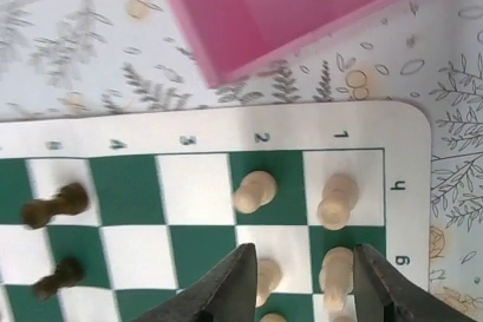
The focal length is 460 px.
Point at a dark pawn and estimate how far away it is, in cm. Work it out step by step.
Location: (72, 201)
Endpoints: (24, 220), (86, 193)
Size in pixels = √((86 − 24)² + (220 − 193)²) = 68 px
True size ≈ 3.3 cm
Depth = focal length × true size ÷ size in pixels = 460 × 3.3 ÷ 68 = 22.3 cm
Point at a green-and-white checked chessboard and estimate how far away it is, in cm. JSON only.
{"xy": [158, 173], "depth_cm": 23.2}
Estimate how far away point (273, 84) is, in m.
0.211
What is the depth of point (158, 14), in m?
0.210
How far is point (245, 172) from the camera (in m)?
0.225
